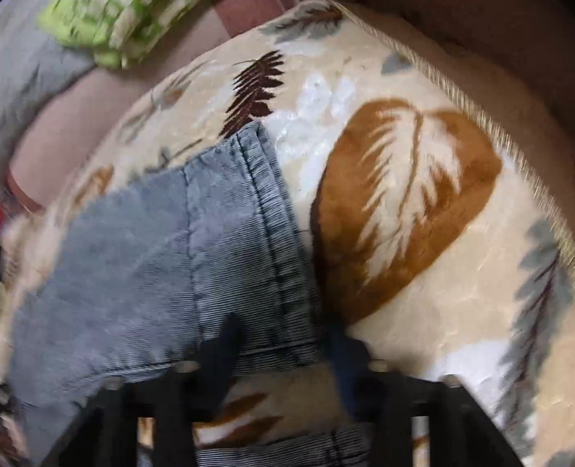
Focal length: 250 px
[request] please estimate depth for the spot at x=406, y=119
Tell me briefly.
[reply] Seen from the camera, the spot at x=406, y=119 lies at a depth of 5.2 inches.
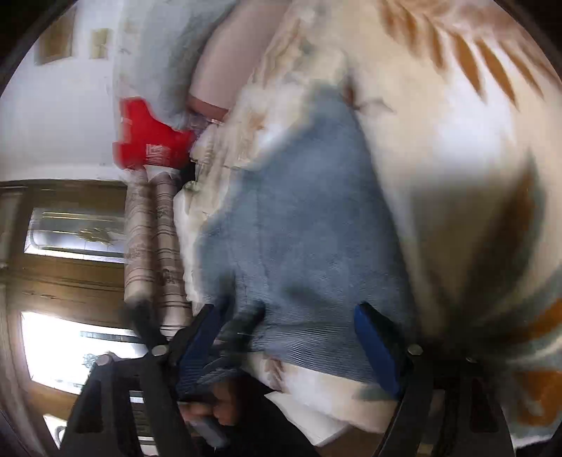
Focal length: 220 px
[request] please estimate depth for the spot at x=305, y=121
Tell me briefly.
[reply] Seen from the camera, the spot at x=305, y=121 lies at a depth of 6.1 inches.
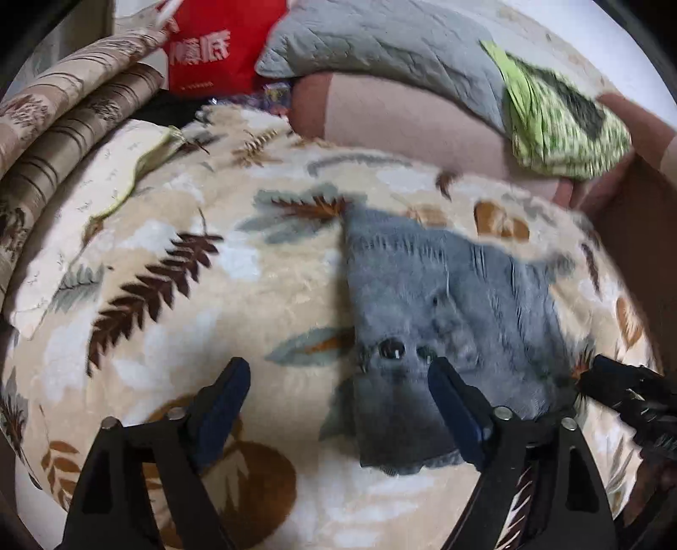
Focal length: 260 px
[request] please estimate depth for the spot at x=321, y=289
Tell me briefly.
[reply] Seen from the camera, the spot at x=321, y=289 lies at a depth of 8.7 inches.
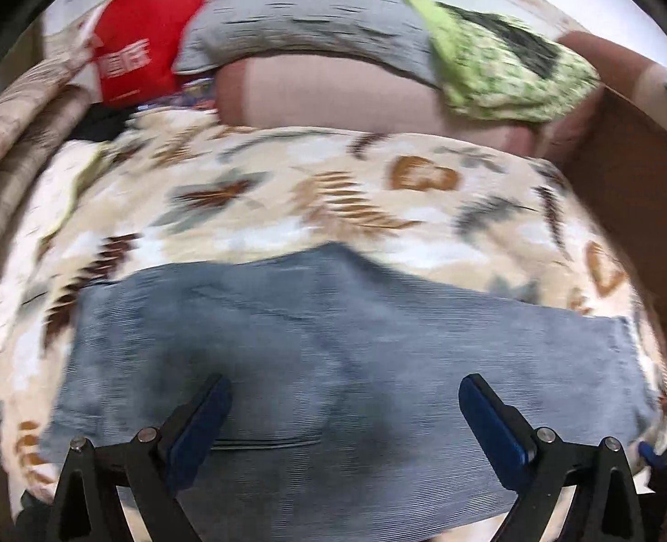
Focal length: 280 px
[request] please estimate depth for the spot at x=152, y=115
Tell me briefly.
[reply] Seen from the camera, the spot at x=152, y=115 lies at a depth of 18.5 inches.
